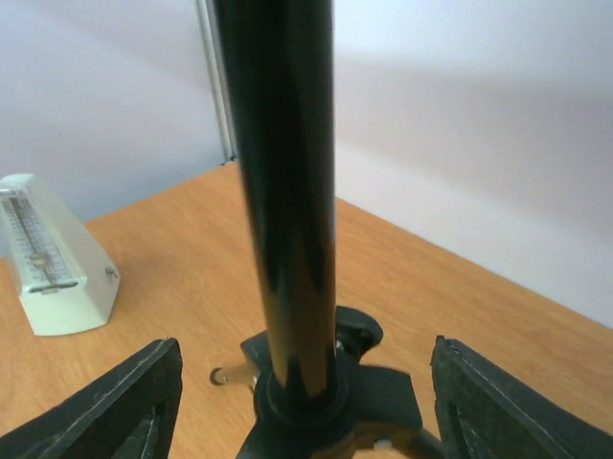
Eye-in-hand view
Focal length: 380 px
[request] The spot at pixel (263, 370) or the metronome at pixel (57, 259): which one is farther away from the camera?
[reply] the metronome at pixel (57, 259)
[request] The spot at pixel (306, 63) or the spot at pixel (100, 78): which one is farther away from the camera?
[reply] the spot at pixel (100, 78)
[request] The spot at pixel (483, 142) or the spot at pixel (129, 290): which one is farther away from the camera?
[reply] the spot at pixel (129, 290)
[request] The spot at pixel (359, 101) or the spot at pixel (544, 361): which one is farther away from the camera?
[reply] the spot at pixel (359, 101)
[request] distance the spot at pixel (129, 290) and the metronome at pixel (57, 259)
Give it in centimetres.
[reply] 11.6 cm
